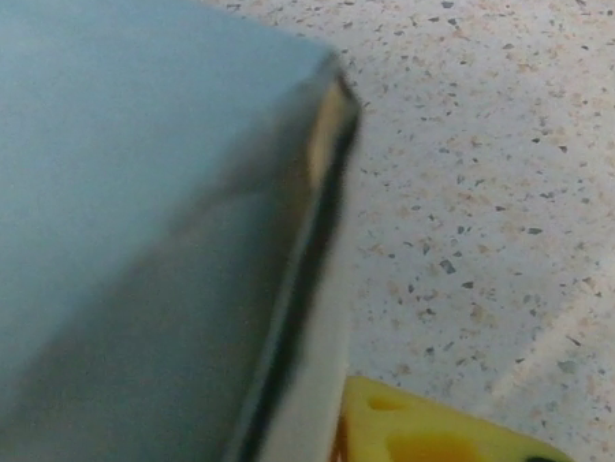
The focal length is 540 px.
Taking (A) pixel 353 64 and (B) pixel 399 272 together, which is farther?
(A) pixel 353 64

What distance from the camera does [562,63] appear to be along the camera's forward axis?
0.181m

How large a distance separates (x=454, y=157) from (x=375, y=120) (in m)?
0.029

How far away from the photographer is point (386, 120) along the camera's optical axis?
18.0 cm

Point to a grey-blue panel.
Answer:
(70, 215)

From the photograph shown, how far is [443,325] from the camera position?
0.490ft

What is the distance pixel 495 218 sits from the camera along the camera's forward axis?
0.161m

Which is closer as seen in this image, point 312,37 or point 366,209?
point 366,209

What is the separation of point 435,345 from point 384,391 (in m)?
0.068

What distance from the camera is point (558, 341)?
0.144 meters

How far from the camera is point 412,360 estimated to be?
14.7 centimetres

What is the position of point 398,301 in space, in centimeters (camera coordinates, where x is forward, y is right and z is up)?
(15.4, 2.6, -2.0)

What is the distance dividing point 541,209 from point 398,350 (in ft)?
0.201

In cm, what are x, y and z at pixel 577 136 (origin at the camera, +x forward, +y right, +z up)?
(16.9, 8.6, 3.0)

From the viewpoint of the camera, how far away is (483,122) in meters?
0.175

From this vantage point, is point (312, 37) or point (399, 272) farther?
point (312, 37)

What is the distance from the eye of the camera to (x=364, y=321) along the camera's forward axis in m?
0.153
